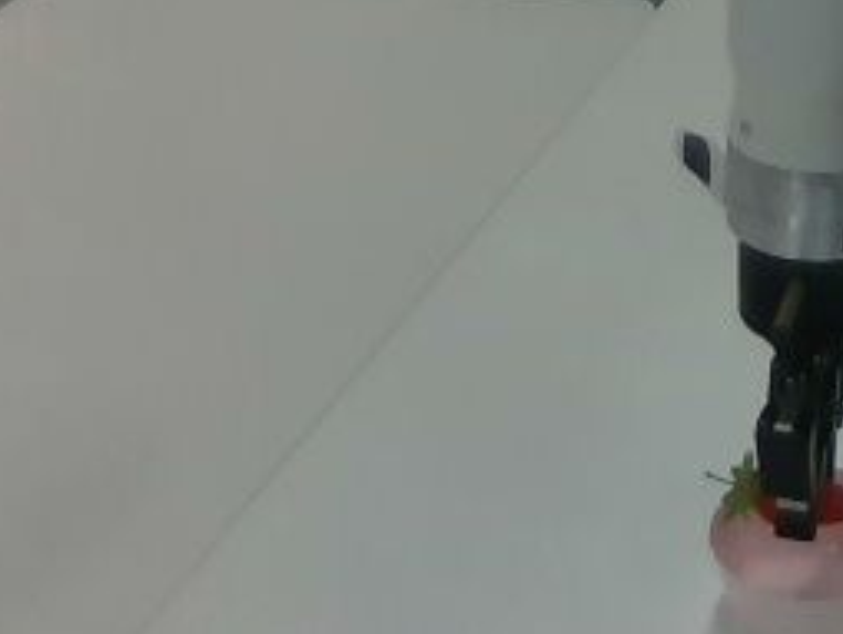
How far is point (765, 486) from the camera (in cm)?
100.7
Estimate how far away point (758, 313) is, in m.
0.975
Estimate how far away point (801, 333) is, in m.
0.968
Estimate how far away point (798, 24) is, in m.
0.867
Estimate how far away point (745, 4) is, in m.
0.879
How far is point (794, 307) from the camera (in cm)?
96.0
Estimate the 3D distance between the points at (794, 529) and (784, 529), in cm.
0.5
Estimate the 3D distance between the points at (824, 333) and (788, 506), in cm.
11.2
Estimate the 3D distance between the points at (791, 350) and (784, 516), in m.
0.106
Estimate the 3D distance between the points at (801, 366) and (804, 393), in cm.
1.3
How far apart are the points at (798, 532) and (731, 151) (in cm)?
21.7
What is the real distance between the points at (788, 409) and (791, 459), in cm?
2.4
